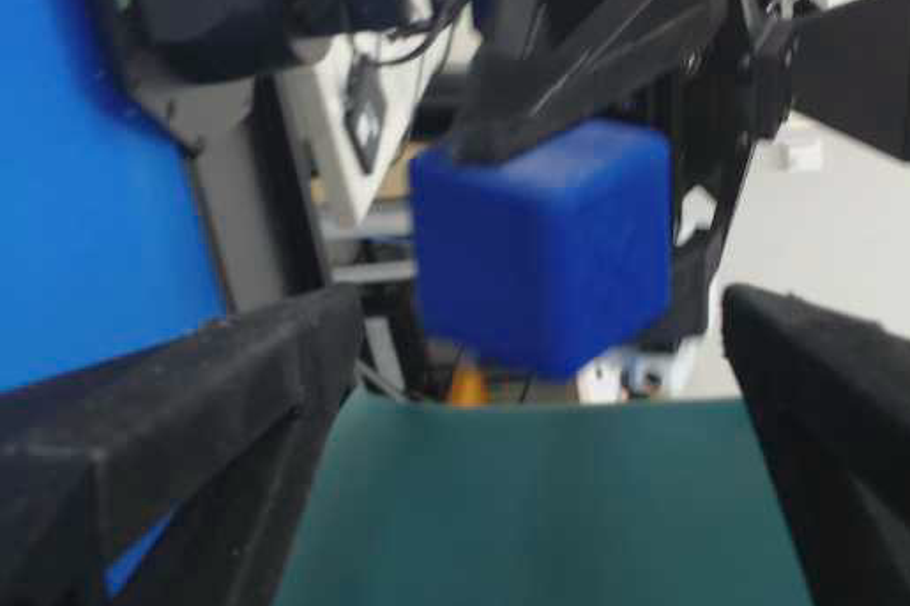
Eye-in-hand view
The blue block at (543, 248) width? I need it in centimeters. 5.3 centimetres
